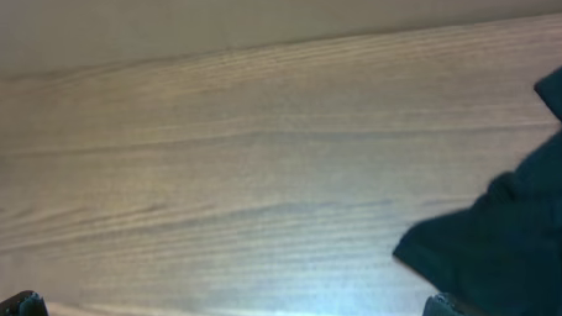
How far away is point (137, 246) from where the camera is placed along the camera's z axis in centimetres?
45.1

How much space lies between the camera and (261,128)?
0.521 metres

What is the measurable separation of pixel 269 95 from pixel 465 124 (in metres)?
0.238

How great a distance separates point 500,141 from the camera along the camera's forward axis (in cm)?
47.2

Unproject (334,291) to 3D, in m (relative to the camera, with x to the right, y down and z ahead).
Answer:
(0.051, 0.133, 0.403)

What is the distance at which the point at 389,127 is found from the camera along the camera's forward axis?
498 millimetres

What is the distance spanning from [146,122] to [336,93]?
265mm

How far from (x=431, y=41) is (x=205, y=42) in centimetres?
31.2

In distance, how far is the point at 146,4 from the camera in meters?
0.522

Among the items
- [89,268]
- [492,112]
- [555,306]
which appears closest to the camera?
[555,306]

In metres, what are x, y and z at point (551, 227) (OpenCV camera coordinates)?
(0.251, 0.066, 0.403)

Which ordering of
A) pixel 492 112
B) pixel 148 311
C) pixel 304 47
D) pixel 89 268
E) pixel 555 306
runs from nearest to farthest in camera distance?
pixel 555 306, pixel 148 311, pixel 89 268, pixel 492 112, pixel 304 47

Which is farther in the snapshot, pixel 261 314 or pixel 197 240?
pixel 197 240

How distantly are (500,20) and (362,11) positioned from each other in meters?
0.182

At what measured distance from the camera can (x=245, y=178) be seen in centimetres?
48.4

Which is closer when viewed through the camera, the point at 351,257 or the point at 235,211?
the point at 351,257

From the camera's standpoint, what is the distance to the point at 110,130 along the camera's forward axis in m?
0.553

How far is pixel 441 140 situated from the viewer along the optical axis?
48.1 centimetres

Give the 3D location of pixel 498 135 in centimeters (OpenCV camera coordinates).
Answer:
(23.9, -2.5, 47.5)

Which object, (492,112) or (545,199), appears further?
(492,112)

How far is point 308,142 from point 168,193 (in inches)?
7.24

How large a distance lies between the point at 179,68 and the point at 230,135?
160 mm

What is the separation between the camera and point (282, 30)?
0.576 metres
